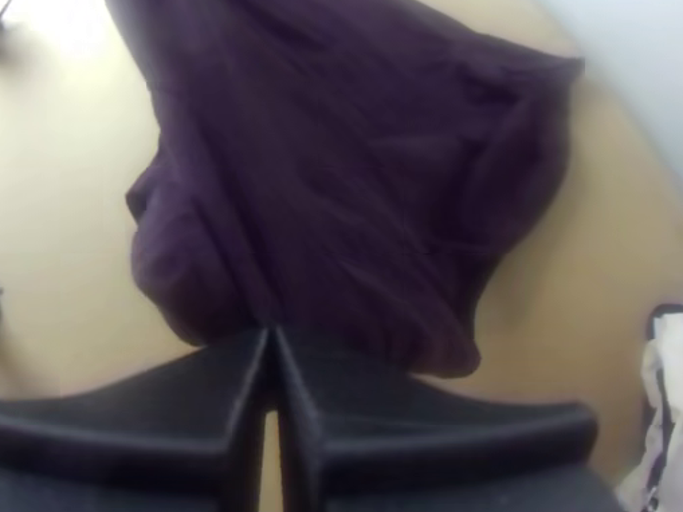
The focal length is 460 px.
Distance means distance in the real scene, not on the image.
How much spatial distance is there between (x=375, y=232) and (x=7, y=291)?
1.084ft

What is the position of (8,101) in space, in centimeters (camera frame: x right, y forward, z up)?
(-35.9, 38.5, 16.5)

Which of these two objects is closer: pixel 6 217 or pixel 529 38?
pixel 6 217

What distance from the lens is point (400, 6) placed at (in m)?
0.462

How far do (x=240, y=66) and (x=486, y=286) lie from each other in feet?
0.996

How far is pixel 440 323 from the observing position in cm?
35.8

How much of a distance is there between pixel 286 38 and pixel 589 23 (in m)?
0.478

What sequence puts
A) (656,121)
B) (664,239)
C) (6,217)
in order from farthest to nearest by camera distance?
1. (656,121)
2. (664,239)
3. (6,217)

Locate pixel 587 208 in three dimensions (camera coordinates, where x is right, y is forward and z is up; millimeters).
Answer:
(261, 436, 44)

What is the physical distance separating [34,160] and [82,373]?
217mm

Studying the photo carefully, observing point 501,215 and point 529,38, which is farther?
point 529,38

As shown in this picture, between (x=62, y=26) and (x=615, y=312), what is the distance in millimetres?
690

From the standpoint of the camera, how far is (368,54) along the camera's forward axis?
44.2 centimetres

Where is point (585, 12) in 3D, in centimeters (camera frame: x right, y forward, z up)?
(38.7, 55.8, 35.2)

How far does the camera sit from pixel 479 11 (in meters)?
0.500

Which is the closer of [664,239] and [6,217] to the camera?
[6,217]

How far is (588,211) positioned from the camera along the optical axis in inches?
17.12

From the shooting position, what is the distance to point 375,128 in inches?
16.55

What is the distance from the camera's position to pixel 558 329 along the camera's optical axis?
1.292 ft

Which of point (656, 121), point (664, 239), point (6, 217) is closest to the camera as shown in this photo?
point (6, 217)

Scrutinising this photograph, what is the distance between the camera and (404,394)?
0.199 ft

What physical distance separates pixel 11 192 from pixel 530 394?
519mm

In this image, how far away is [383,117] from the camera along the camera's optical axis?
426mm
